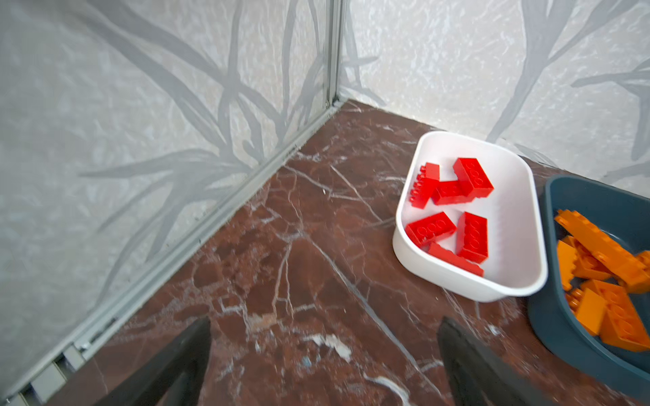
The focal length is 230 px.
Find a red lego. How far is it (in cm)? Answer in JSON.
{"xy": [472, 224], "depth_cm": 32.8}
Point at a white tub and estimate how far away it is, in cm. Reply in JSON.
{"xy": [515, 268], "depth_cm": 28.2}
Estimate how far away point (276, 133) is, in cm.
51.1
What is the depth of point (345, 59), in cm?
55.8
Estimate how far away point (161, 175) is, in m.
0.325
